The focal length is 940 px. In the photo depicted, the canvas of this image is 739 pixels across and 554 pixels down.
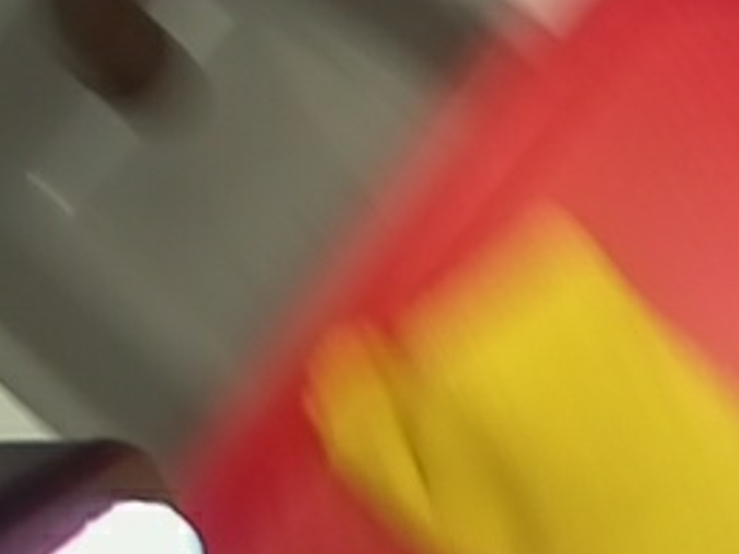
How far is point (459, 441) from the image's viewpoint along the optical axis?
29.2 centimetres

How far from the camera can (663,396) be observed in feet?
0.93

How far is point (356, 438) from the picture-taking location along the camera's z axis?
0.30m

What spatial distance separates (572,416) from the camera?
287 mm

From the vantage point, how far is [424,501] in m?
0.29

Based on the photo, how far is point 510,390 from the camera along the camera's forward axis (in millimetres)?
292

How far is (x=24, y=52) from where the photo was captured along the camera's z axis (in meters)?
0.36

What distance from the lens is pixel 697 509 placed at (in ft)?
0.90

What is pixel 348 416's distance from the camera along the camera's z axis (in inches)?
11.81
